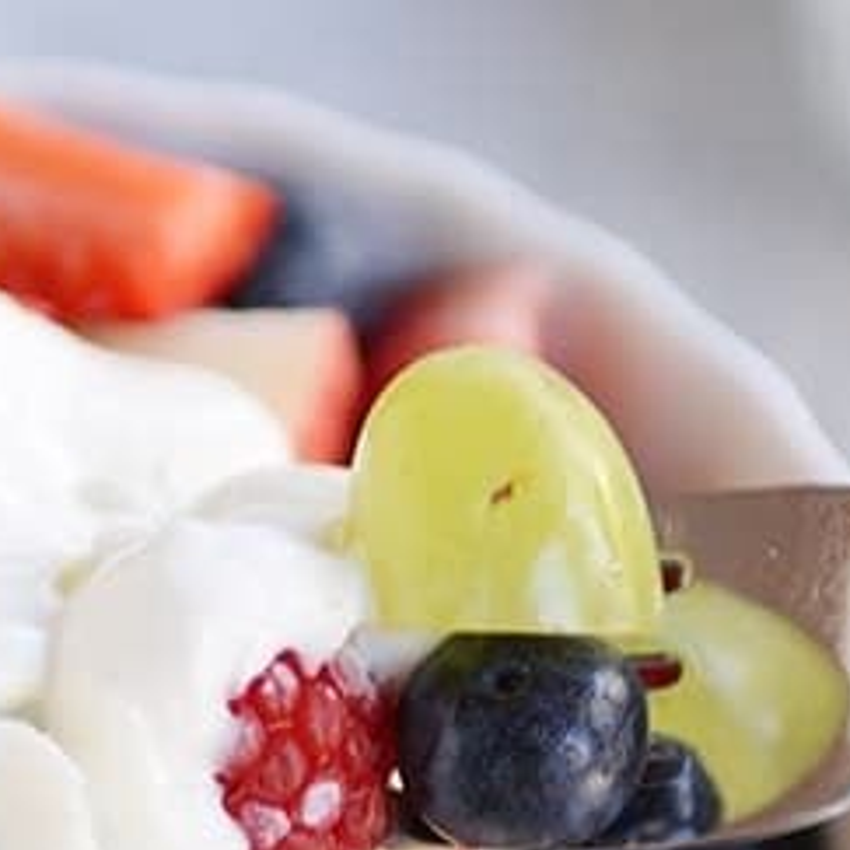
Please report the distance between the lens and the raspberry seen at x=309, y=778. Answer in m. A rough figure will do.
0.39
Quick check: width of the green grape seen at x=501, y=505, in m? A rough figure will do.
0.02
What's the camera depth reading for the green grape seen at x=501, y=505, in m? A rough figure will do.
0.39
